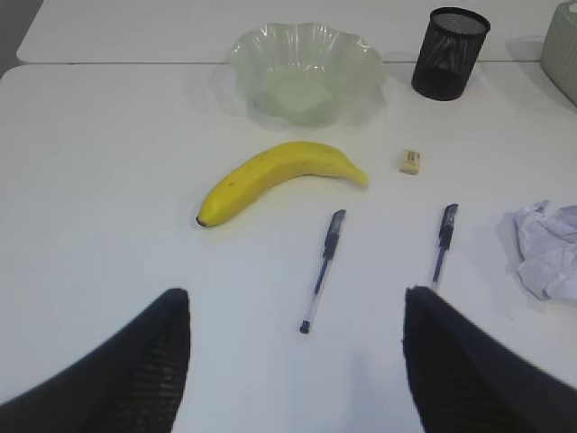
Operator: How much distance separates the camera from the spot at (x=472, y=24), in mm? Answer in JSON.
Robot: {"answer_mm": 641}
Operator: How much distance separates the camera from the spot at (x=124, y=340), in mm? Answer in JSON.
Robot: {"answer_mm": 90}
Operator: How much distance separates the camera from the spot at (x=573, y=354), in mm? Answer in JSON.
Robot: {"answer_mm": 401}
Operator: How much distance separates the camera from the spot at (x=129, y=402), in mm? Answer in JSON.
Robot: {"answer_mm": 80}
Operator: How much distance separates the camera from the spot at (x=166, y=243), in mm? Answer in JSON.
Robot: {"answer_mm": 453}
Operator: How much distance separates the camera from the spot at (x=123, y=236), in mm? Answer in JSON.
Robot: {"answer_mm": 454}
